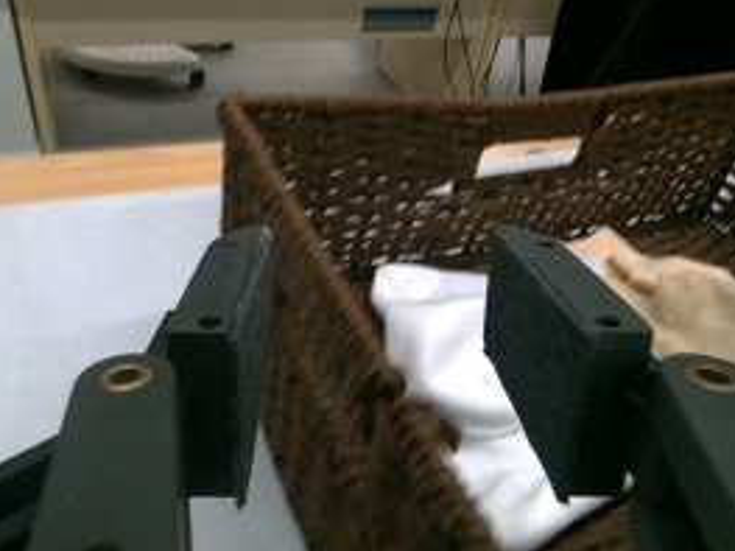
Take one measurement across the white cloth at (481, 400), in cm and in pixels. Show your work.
True size ≈ 15.6 cm
Edges: (409, 267), (555, 535)
Size in the image = √((555 − 409)² + (535 − 267)²) = 305 px
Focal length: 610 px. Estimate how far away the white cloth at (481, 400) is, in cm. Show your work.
Depth = focal length × true size / size in the image = 610 × 15.6 / 305 = 31.2 cm
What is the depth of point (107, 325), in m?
0.324
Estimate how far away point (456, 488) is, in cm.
13.4
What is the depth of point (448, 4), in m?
1.621
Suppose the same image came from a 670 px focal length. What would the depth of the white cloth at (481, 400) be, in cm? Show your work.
Depth = focal length × true size / size in the image = 670 × 15.6 / 305 = 34.3 cm
